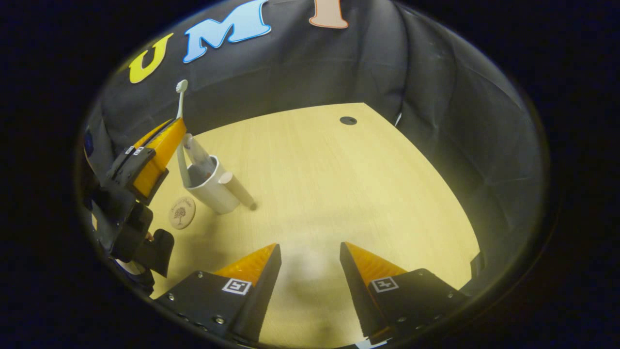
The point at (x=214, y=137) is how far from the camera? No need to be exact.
about 0.44 m
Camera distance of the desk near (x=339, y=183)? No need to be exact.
about 0.30 m
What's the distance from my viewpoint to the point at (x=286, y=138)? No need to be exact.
about 0.40 m
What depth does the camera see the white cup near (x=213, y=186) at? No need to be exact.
about 0.21 m
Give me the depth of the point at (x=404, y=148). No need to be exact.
about 0.36 m
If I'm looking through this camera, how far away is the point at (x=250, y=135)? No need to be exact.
about 0.42 m
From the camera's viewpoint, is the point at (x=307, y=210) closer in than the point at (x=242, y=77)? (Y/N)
Y
